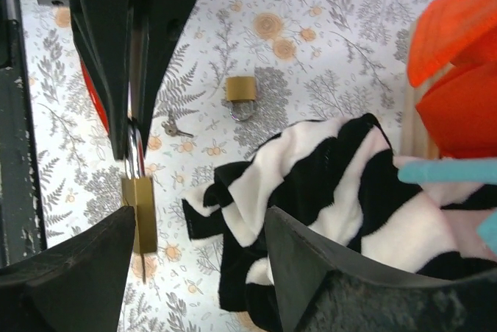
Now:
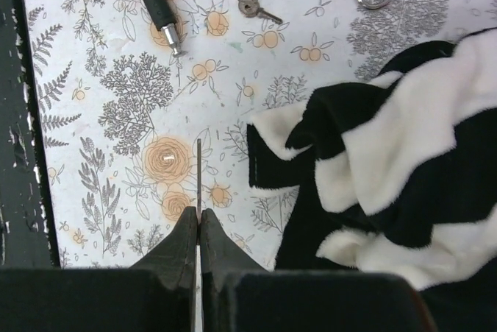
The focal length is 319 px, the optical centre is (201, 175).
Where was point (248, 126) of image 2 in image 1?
[182, 200]
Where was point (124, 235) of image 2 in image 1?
hidden
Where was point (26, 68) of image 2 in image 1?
[36, 187]
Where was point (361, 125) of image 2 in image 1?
[234, 180]
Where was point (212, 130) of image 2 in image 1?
[160, 208]
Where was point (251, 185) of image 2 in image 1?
[190, 239]
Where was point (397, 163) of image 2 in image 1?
[258, 198]
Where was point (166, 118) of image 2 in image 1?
hidden
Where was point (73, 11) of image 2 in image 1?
[66, 149]
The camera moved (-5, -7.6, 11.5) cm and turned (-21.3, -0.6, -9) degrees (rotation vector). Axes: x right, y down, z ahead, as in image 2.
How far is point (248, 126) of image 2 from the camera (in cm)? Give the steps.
Same point in image 1: (182, 200)
Lens distortion: small
With the camera's turn undone = (182, 200) rotated by (21.3, 0.6, 9) degrees = (190, 76)
Parallax in x = 190 − 248 = -58 px
Pixels from centre = 190 − 201 = -11 px
Depth = (focal length × move right − pixels from centre × move ahead) ÷ parallax = (319 × (-5) − (-11) × 11.5) ÷ (-58) = (-1595 − (-126.5)) ÷ (-58) = -1468.5 ÷ (-58) = 25.3 cm
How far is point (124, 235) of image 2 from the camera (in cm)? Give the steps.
Same point in image 1: hidden, so can't triangulate
Depth by eye ≈ 28.8 cm
